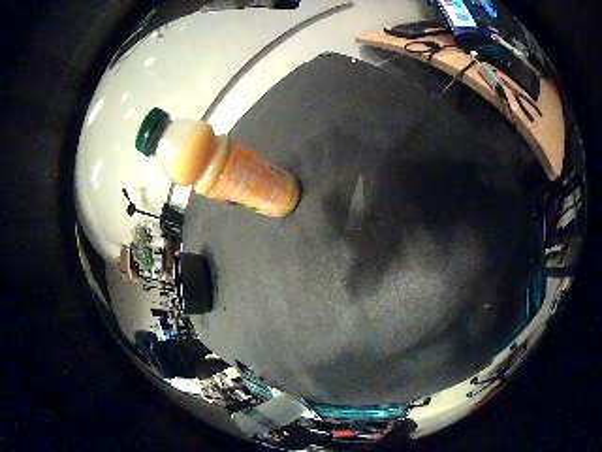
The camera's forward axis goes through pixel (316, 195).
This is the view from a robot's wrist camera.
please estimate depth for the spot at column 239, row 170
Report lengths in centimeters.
12.0 cm
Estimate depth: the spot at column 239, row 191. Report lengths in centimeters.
12.6 cm
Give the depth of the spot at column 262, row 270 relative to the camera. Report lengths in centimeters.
19.3 cm
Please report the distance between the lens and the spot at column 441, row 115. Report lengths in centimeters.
14.2 cm
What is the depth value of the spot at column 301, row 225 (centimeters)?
18.7 cm
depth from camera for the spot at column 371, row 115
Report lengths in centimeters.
19.7 cm
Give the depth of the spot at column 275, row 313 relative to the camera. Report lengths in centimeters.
15.5 cm
